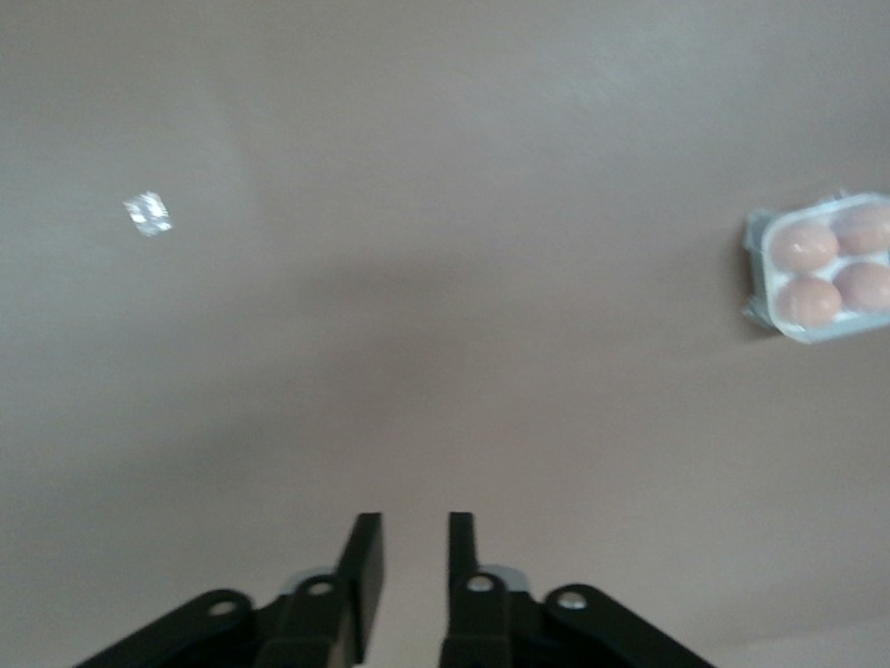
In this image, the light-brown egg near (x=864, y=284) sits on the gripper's right.
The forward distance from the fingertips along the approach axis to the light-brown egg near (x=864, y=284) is 25.5 centimetres.
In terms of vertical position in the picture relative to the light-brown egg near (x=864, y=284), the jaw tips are further down.
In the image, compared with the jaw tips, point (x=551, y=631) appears lower.
